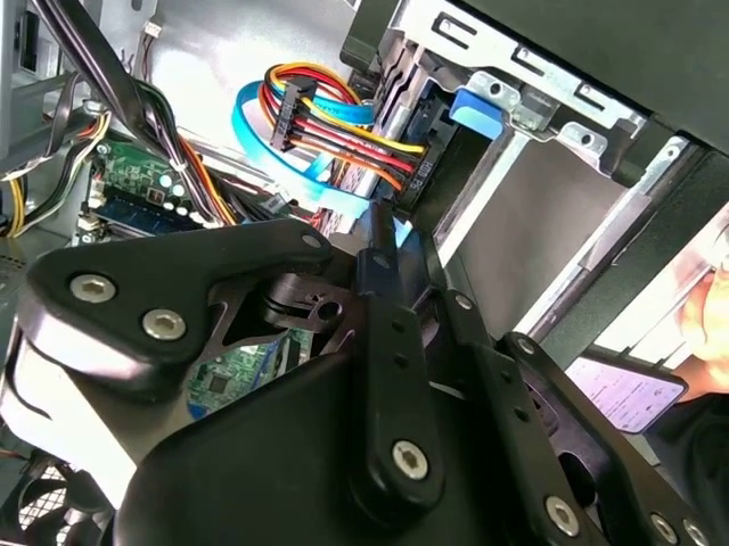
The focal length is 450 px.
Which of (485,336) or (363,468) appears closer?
(363,468)

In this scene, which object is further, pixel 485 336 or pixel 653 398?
pixel 653 398

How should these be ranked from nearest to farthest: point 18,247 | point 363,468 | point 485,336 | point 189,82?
1. point 363,468
2. point 485,336
3. point 189,82
4. point 18,247

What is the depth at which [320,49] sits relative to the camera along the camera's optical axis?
0.276 metres

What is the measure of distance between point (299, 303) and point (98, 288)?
49 millimetres

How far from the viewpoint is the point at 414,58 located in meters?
0.180

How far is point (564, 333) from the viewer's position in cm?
17.2

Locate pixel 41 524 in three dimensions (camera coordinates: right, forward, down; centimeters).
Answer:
(-21.9, 30.4, 17.4)

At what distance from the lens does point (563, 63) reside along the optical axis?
12.5 centimetres

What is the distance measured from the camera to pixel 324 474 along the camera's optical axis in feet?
0.221

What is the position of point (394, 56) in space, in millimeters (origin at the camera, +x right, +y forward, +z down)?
(17, 249, -118)

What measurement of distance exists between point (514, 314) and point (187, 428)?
7.42 inches

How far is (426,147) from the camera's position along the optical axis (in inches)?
5.99

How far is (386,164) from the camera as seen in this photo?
15.2 cm

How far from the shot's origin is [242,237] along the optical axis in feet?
0.330

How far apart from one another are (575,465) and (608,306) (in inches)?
3.17

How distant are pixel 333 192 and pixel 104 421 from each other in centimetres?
11.0

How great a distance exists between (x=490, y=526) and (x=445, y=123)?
0.396 feet

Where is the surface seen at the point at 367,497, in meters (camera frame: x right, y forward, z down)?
(0.001, 0.064, 0.033)

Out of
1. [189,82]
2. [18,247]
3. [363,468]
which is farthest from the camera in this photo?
[18,247]

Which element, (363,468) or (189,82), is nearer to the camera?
(363,468)

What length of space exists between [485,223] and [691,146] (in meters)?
0.157

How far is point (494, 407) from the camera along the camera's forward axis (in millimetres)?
86
